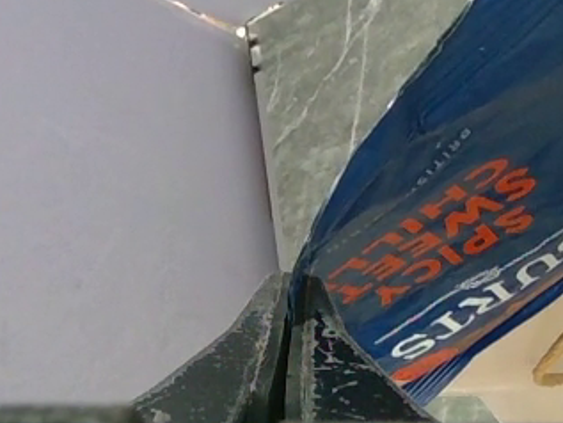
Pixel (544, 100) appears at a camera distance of 0.139 metres.
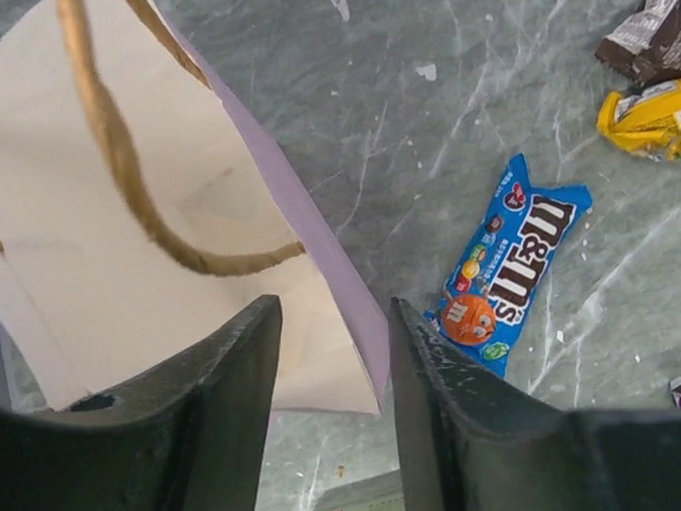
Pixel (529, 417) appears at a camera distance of 0.067 metres.
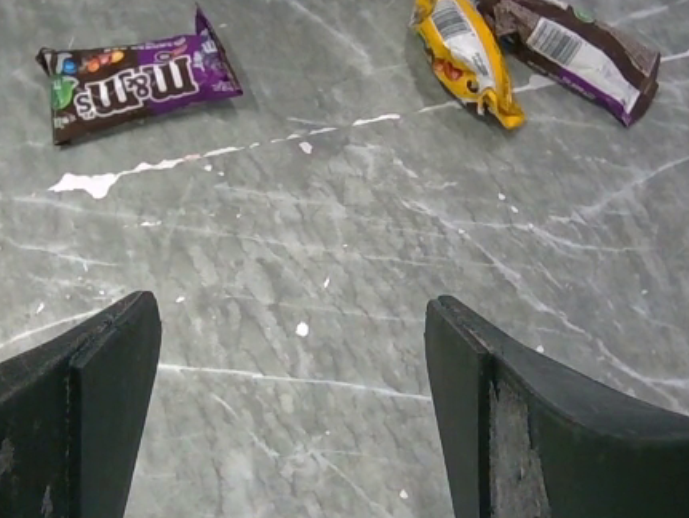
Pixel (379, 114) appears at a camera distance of 0.394 metres.
